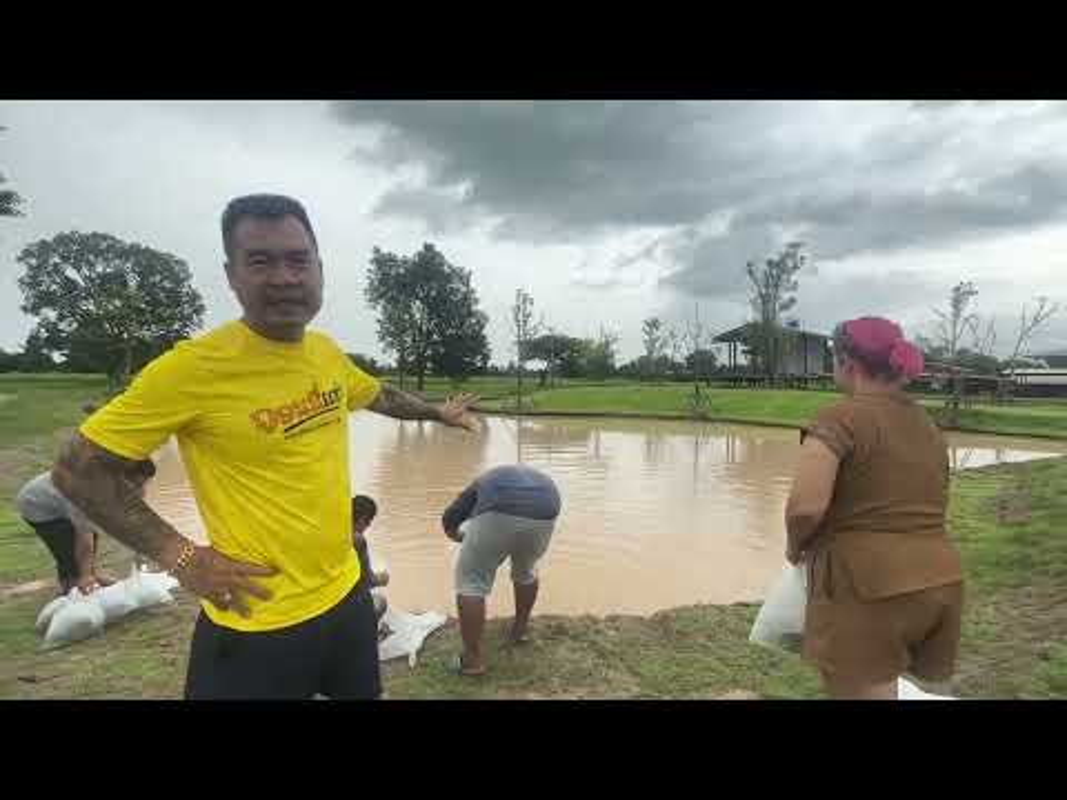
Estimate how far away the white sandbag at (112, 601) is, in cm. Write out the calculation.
Opposite edges: (108, 585), (124, 618)
True size ≈ 23.6 cm
Size in the image = sqrt((124 - 108)^2 + (618 - 585)^2) = 37 px
Focal length ≈ 610 px
Distance from the camera = focal length * true size / size in the image = 610 * 23.6 / 37 = 389.1 cm
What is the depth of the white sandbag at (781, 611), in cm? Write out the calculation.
Opposite edges: (802, 563), (774, 649)
True size ≈ 33.6 cm
Size in the image = sqrt((802 - 774)^2 + (649 - 563)^2) = 90 px
Distance from the camera = focal length * true size / size in the image = 610 * 33.6 / 90 = 227.7 cm
